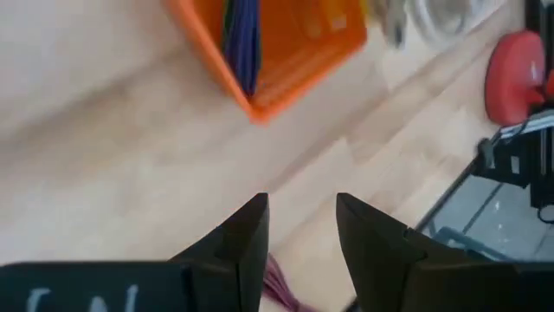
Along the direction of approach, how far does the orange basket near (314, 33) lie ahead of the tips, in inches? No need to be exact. 6 inches more.
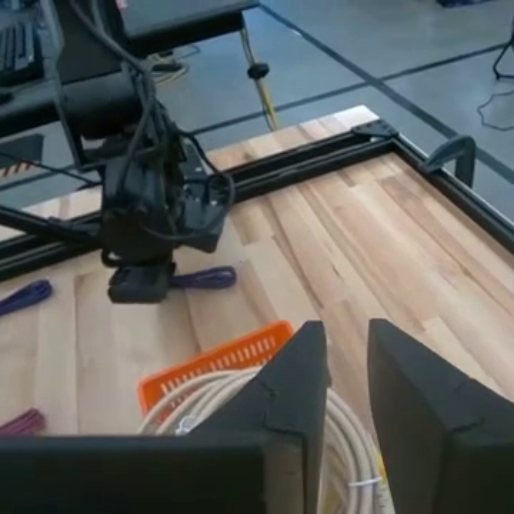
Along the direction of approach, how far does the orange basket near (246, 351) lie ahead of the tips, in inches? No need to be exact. 12 inches more.
